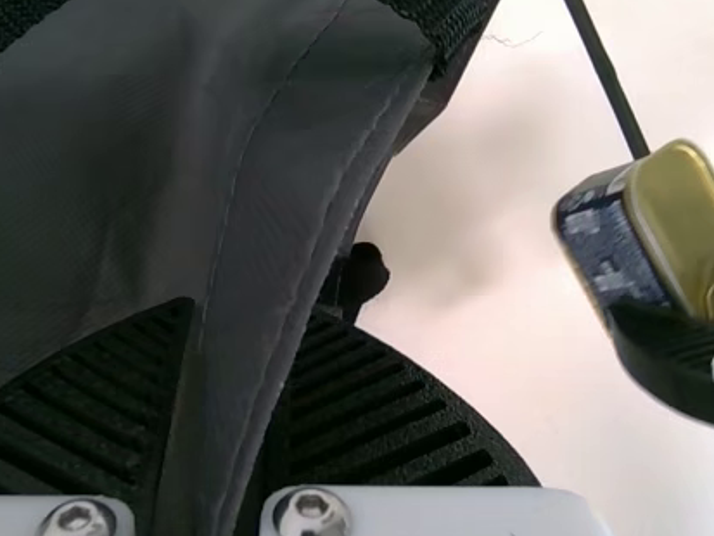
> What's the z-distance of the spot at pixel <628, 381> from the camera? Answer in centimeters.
44.5
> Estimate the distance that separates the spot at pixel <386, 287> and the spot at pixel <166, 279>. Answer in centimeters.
14.3
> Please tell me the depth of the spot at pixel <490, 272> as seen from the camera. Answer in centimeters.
41.0
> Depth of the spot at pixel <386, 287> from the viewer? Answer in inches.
14.7
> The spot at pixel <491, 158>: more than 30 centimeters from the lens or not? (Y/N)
Y
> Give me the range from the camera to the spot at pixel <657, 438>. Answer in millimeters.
448
